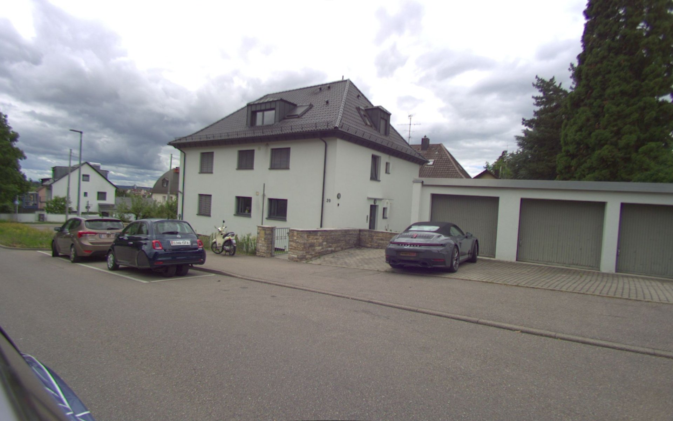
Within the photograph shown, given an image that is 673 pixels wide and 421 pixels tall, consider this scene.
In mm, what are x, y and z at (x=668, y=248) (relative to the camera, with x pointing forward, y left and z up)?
(10275, -9909, -1113)

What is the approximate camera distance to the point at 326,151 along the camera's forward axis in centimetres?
1746

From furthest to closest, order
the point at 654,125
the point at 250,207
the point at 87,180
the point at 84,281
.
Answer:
1. the point at 87,180
2. the point at 654,125
3. the point at 250,207
4. the point at 84,281

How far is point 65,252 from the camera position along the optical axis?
1263cm

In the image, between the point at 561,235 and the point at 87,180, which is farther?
the point at 87,180

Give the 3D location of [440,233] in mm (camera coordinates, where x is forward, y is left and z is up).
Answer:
(9183, -2876, -607)

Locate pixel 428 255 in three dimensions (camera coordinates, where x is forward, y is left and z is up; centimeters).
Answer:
(876, -244, -112)

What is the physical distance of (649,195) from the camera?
33.8 feet

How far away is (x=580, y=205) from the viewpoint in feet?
37.1

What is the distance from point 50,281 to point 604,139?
1246 inches

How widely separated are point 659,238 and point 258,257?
12.9 meters

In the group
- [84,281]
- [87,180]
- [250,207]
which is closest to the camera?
[84,281]

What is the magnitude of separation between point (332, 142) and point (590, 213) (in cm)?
1078

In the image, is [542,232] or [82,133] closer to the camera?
[542,232]

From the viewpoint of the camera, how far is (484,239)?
41.5 feet

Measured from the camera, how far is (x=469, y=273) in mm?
9249

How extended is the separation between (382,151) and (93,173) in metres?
51.3

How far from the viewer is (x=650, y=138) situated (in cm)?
2386

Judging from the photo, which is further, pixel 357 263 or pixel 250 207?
pixel 250 207

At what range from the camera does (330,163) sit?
56.9 feet

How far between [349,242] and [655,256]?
31.7ft

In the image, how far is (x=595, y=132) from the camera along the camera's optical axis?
25394 mm

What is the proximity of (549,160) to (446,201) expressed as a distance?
28.5 m
